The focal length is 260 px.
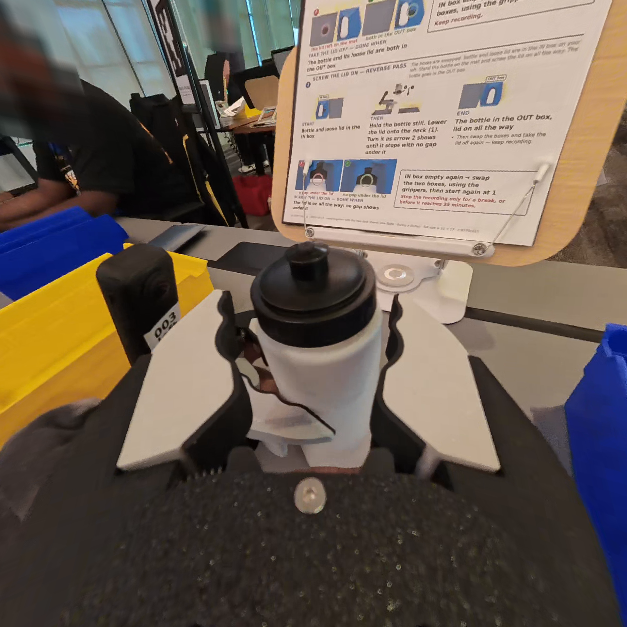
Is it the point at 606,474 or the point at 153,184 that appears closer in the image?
the point at 606,474

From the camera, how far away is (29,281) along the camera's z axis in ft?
1.975

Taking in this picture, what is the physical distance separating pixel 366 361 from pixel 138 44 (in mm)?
6680

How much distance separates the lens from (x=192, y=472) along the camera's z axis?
62 mm

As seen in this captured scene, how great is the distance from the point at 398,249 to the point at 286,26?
6.970 metres

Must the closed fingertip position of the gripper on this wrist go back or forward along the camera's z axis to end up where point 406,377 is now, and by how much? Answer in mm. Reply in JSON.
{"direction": "back", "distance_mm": 64}

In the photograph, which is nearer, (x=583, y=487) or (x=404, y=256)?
(x=583, y=487)

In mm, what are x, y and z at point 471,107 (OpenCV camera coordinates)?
(155, -202, 258)

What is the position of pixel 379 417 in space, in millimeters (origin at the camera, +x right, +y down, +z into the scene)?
(18, 28, 72)

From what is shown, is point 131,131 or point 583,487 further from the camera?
point 131,131

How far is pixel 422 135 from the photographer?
0.280 m

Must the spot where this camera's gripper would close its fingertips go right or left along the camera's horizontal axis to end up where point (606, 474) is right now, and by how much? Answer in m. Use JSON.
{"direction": "right", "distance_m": 0.201}

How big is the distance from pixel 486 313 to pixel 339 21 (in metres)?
0.399

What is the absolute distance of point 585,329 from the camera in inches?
13.04

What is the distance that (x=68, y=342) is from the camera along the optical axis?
1.393 ft

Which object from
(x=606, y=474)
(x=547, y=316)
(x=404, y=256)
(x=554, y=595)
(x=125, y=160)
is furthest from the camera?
(x=125, y=160)

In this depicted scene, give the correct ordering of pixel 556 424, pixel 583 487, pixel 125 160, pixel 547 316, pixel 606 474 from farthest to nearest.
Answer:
pixel 125 160, pixel 547 316, pixel 556 424, pixel 583 487, pixel 606 474

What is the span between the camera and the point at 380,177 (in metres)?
0.304

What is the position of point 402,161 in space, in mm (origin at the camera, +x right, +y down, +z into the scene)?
(99, -169, 292)

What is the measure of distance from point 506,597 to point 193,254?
69.9cm

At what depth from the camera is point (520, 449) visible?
61mm

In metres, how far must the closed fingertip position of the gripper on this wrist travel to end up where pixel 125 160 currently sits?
1.165

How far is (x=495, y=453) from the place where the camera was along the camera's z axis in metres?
0.060

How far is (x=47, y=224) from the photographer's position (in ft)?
2.404

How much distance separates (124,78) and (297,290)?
633.7 centimetres

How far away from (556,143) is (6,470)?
20.98 inches

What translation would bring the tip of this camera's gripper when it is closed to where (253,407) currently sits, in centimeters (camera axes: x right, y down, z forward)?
(-3.6, 6.8, 1.9)
